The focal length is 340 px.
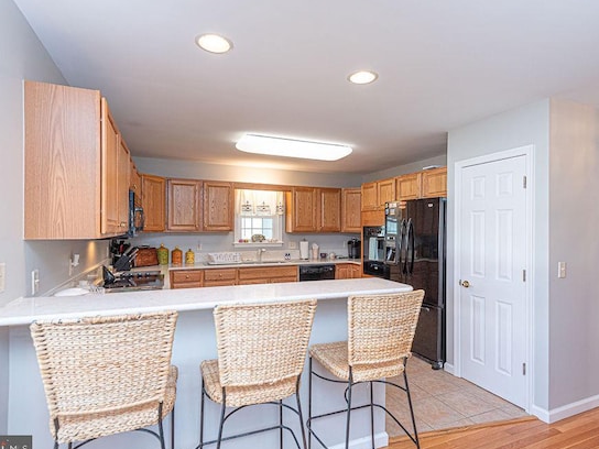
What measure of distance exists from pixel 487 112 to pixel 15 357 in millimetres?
3572

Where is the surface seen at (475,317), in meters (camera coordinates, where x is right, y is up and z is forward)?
(1.66, -0.88, 3.21)

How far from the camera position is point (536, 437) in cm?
237

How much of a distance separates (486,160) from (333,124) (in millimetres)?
1452

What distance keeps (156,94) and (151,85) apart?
6.6 inches

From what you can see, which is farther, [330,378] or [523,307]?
[523,307]

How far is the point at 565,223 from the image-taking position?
2654 millimetres

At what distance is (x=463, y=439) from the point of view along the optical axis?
2.35 metres

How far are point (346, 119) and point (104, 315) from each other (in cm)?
254

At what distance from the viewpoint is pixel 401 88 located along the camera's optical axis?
248 centimetres

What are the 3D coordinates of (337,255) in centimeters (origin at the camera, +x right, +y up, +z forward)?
(71, -58, 633)

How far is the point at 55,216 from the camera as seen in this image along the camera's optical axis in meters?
1.75

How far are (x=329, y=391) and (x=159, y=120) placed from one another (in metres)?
2.78

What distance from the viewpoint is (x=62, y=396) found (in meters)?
1.24

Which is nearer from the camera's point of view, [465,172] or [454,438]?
[454,438]

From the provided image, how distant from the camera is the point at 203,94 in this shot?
2.64 metres

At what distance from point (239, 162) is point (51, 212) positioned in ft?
12.2

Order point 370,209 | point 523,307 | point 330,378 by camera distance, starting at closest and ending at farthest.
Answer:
point 330,378
point 523,307
point 370,209

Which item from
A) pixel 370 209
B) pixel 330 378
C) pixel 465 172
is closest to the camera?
pixel 330 378

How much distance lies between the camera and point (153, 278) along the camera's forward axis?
3758 mm

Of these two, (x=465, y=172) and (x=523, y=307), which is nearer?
(x=523, y=307)

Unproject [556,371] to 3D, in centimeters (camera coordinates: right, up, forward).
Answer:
(199, -113, 261)

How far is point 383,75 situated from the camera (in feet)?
7.44
